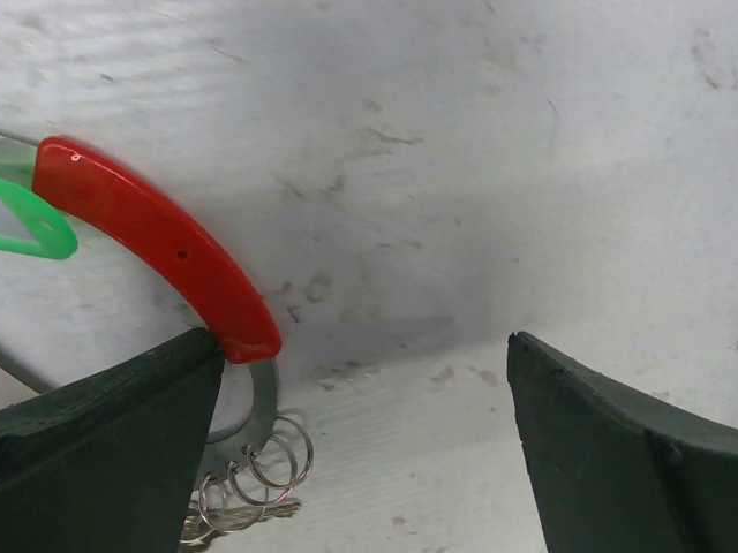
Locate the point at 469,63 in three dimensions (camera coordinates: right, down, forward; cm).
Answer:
(2.7, -5.8, 13.5)

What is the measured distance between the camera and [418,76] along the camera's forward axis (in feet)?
0.44

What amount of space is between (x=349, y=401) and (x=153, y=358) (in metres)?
0.07

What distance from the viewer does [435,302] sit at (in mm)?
161

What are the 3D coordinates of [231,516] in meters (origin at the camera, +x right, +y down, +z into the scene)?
(-0.050, 0.087, 0.180)

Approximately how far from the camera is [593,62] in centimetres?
14.1

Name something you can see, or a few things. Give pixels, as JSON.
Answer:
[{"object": "keyring", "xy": [155, 248]}]

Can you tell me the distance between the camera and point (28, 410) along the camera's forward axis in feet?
0.28

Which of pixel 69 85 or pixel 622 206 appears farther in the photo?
pixel 622 206

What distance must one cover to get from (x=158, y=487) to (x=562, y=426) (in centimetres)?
8.7

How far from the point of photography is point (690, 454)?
0.06 metres

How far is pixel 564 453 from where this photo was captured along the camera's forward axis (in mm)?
100

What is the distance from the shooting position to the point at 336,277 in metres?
0.15

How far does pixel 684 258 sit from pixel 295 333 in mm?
137

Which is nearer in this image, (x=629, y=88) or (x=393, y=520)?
(x=629, y=88)

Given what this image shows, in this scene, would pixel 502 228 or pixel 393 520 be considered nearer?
pixel 502 228

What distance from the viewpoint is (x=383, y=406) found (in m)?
0.17

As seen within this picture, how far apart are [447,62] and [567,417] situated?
9.5 centimetres
